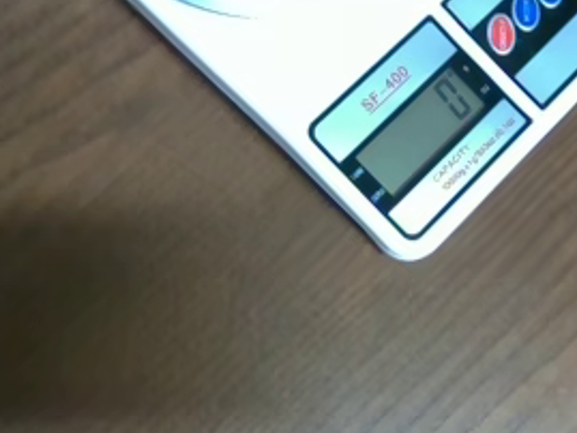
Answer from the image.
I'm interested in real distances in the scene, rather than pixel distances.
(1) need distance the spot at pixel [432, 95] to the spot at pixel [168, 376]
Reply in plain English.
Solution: About 0.138 m apart.
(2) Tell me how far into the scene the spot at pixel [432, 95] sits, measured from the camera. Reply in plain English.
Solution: 0.257 m or so.
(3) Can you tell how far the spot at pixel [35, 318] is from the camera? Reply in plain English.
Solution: 0.244 m from the camera.
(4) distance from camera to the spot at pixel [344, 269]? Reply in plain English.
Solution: I'd say 0.256 m.
